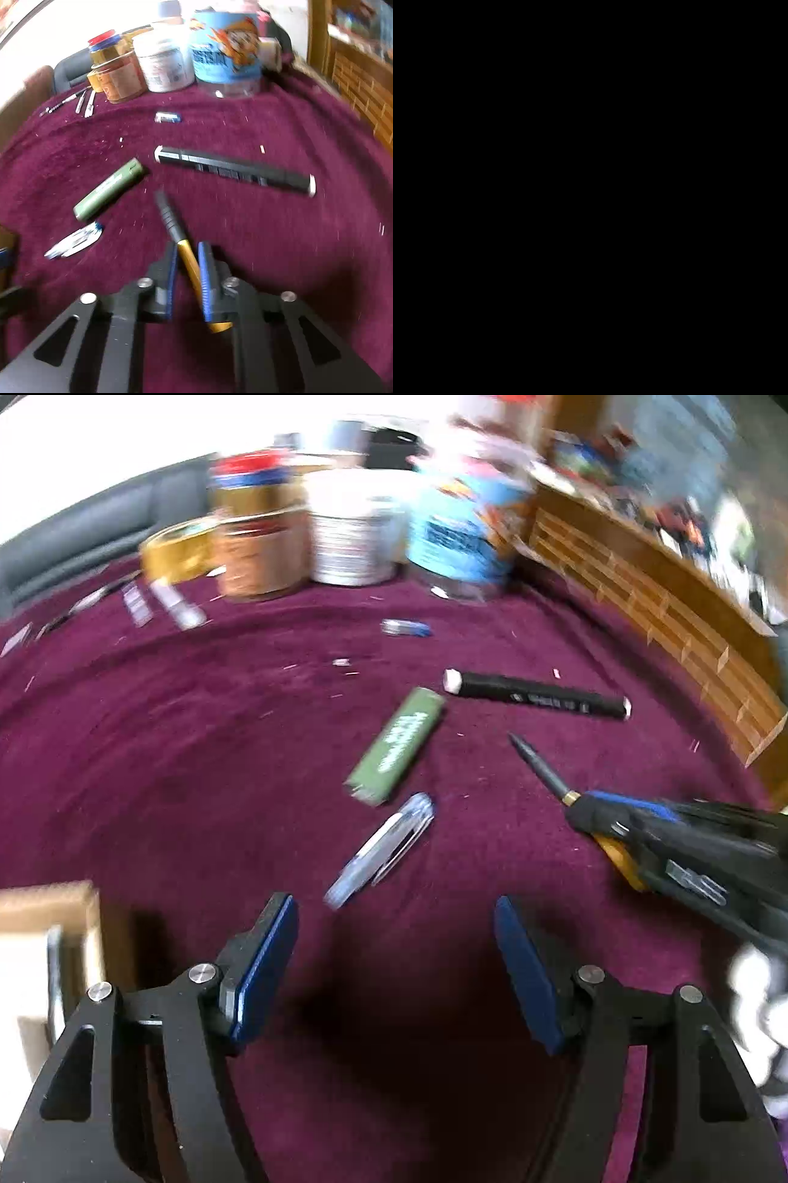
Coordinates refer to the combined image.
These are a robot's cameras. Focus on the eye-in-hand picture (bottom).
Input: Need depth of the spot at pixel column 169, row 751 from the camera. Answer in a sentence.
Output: In this image, the depth of the spot at pixel column 169, row 751 is roughly 185 mm.
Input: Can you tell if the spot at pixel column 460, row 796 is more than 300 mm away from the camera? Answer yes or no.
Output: no
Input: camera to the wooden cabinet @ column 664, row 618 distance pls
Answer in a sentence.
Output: Judging by eye, the wooden cabinet @ column 664, row 618 is 661 mm from the camera.
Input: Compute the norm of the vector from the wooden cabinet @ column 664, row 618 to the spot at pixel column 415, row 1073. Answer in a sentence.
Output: The wooden cabinet @ column 664, row 618 and the spot at pixel column 415, row 1073 are 1005 mm apart.
